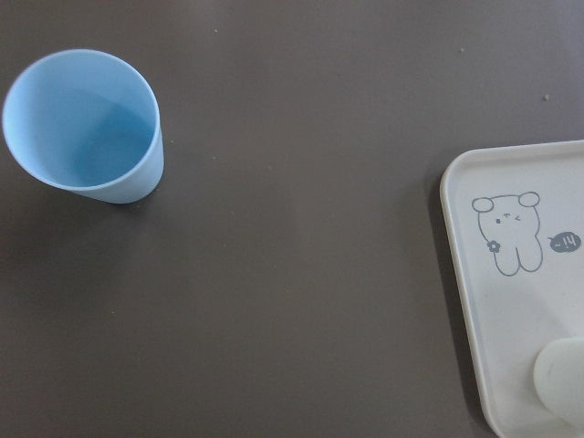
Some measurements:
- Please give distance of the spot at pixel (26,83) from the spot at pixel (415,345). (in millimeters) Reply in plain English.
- My estimate is 295 mm.
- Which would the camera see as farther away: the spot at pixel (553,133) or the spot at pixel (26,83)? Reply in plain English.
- The spot at pixel (553,133) is farther.
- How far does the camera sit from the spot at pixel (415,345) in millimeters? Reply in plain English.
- About 309 mm.
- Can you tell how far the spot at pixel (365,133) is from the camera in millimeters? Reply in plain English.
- Roughly 331 mm from the viewpoint.
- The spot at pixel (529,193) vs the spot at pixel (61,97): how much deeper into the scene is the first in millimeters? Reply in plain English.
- About 95 mm further away.
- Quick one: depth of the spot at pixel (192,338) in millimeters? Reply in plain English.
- Its depth is about 288 mm.
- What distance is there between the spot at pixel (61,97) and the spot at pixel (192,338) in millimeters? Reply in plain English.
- Around 170 mm.
